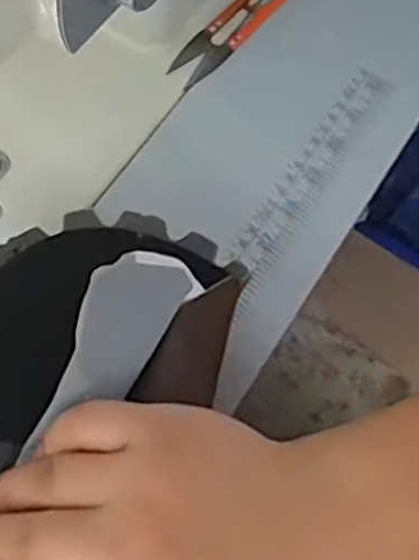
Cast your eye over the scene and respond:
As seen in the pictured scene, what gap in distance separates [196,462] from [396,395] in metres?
0.372

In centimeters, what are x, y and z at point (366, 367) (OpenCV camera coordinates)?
(11.8, 6.3, 60.8)

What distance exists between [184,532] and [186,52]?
0.975ft

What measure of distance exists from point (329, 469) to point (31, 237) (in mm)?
172

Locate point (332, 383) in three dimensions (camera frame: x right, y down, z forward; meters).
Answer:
(0.091, 0.074, 0.599)

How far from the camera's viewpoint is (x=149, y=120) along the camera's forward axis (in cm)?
44.6

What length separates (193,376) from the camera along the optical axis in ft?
1.017

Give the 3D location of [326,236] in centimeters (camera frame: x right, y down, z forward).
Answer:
(6.4, -2.6, 42.5)

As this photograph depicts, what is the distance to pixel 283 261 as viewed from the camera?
0.420m

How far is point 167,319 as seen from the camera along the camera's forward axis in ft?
1.017

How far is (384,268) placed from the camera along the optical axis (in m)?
1.236

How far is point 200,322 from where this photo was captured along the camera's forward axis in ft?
1.056

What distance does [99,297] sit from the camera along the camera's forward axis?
12.18 inches

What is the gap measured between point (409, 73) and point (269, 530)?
306mm

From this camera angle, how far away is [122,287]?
0.313m

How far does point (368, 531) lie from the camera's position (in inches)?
11.13

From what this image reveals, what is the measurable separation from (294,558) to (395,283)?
1.015m

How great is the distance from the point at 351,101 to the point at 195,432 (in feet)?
0.845
